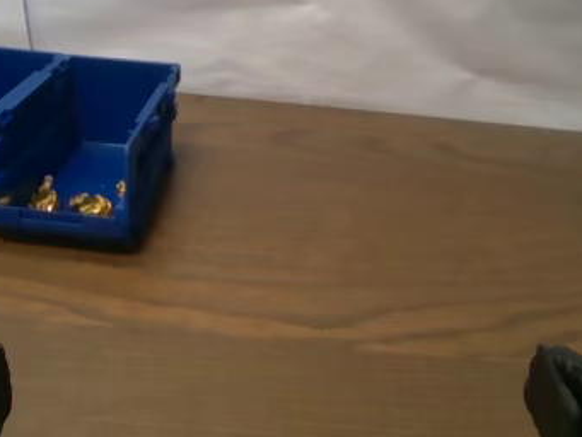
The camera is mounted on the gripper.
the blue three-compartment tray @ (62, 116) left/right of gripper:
left
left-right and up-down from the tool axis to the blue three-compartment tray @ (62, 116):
0.175 m left; 0.095 m down
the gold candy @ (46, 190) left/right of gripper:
left
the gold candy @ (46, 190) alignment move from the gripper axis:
0.175 m left; 0.133 m down
